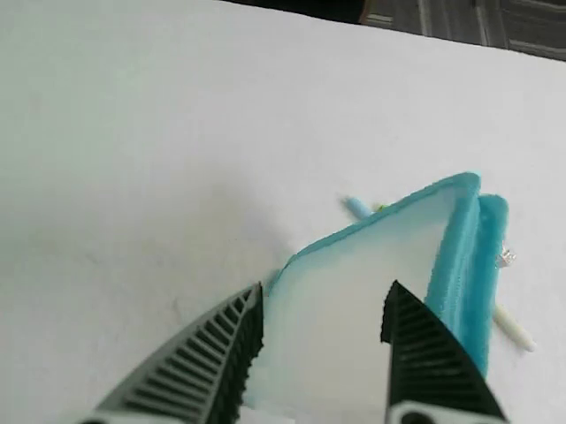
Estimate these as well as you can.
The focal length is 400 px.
1. Which object has the greater depth, the surface at column 17, row 178 or the surface at column 512, row 45?
surface at column 512, row 45
2. What's the range from the camera to the surface at column 547, row 274 (centimetres)?
40.7
3. Find the depth of the white table at pixel column 133, row 132. [centimetres]
37.7
4. Give the 3D distance separating the white table at pixel column 133, row 132 and the surface at column 547, row 274. [centimetres]
43.3
5. Checking: how far is the surface at column 226, row 217 from my camera right now (centimetres)?
36.5
